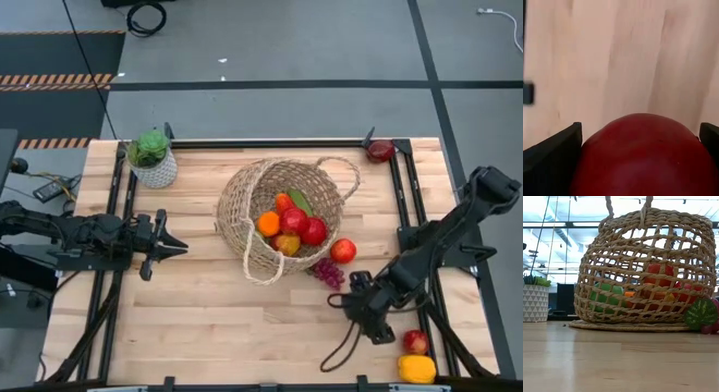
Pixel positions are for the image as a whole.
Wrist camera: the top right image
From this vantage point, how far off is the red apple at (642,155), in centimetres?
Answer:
7.0cm
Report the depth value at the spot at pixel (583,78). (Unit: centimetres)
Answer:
18.4cm
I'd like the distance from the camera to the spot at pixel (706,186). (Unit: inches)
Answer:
2.7in
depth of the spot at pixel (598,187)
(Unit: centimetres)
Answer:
6.9cm
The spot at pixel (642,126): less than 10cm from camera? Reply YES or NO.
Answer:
YES
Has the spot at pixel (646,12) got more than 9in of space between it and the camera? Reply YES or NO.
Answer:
NO
